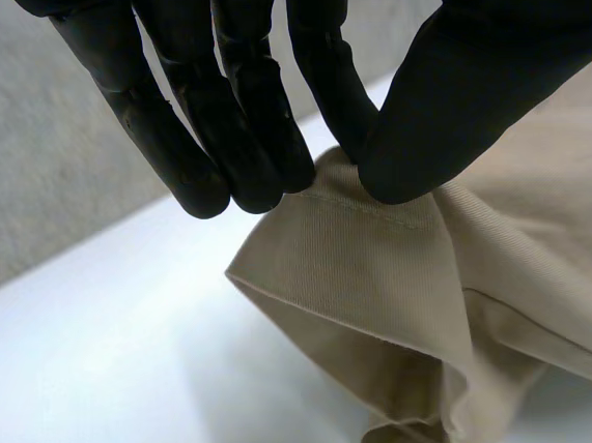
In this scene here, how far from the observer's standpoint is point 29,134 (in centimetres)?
52.8

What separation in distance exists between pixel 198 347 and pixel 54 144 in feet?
1.210

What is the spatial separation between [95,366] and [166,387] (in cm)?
8.5

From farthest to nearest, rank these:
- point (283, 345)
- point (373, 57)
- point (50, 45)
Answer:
point (373, 57) > point (50, 45) > point (283, 345)

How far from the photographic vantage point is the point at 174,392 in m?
0.338

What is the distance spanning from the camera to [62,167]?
1.863ft

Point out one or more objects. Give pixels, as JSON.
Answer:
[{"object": "cloth", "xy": [384, 288]}]

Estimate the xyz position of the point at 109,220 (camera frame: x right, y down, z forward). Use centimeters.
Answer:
(-28.6, -0.1, 62.7)

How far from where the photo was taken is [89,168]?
1.922 feet

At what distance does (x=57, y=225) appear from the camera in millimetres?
596

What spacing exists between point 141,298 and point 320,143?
344mm

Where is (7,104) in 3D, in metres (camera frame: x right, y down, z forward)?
(-0.354, -0.145, 0.500)

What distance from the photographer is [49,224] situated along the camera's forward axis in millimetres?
590

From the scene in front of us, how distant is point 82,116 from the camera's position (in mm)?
549

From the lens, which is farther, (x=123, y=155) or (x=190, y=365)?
(x=123, y=155)

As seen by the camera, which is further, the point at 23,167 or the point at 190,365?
the point at 23,167

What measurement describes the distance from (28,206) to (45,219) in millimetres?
29

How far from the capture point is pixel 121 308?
0.438 meters
